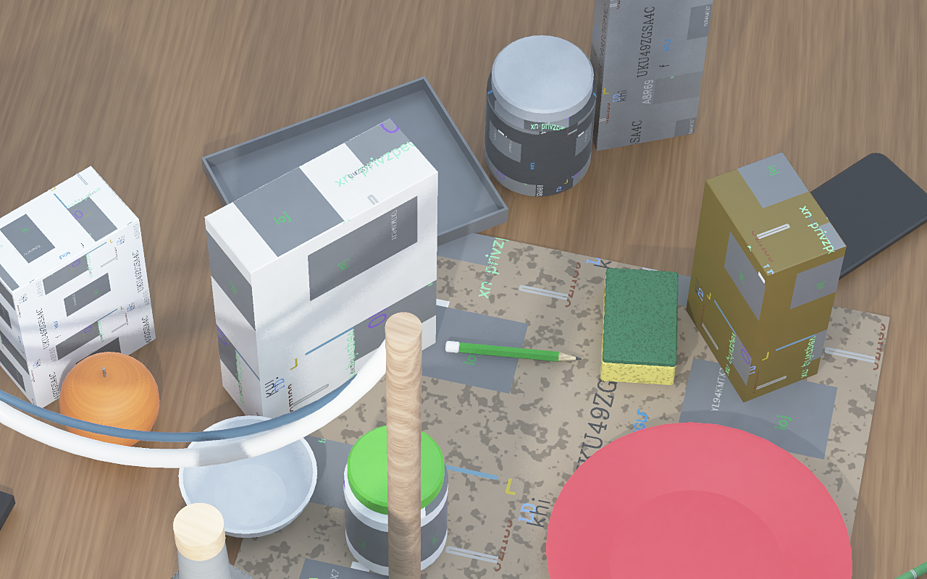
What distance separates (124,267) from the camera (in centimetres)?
189.4

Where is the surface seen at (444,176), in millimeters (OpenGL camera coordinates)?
(-15, 91, -2080)

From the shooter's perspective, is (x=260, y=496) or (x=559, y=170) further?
(x=559, y=170)

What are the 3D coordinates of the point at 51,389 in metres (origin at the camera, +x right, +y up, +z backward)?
(-0.307, -0.075, -1.940)

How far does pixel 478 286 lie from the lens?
2.018 m

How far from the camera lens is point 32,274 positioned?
183.3cm

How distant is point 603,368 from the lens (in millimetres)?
1954

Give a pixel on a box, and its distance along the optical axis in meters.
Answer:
[70, 284], 1.863 meters

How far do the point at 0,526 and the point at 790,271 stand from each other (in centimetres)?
59.7

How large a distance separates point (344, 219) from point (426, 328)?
7.85 inches

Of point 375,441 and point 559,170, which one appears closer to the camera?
point 375,441

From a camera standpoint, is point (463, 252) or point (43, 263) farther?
point (463, 252)

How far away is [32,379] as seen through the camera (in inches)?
75.36

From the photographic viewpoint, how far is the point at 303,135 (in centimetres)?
210.2

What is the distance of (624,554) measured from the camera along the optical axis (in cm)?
187.7

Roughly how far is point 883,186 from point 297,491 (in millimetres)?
540

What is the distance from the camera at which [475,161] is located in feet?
6.800

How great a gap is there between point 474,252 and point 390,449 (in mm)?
488
